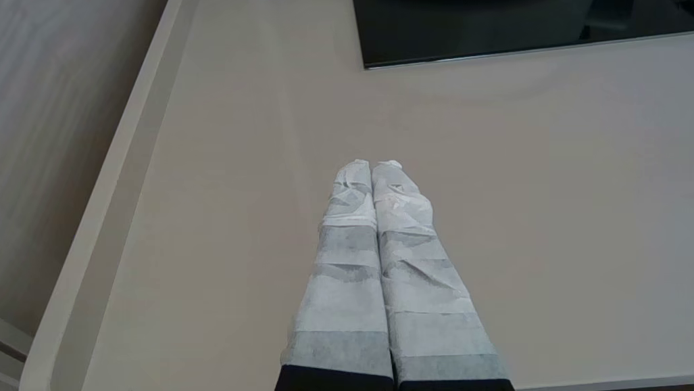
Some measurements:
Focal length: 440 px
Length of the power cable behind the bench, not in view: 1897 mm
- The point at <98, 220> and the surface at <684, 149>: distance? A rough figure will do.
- about 393 millimetres
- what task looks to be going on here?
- No clear task is visible; the empty gripper is just held over a mostly bare surface.
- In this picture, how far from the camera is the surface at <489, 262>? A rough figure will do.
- about 263 millimetres
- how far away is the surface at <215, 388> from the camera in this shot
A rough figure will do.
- about 229 millimetres
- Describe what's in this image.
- Two gripper fingers wrapped in whitish tape point out over a plain pale surface with a raised edge on the left and a glossy black panel at the top right.
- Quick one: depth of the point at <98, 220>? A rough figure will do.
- about 283 millimetres
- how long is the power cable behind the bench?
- The power cable behind the bench is 1897 mm long.
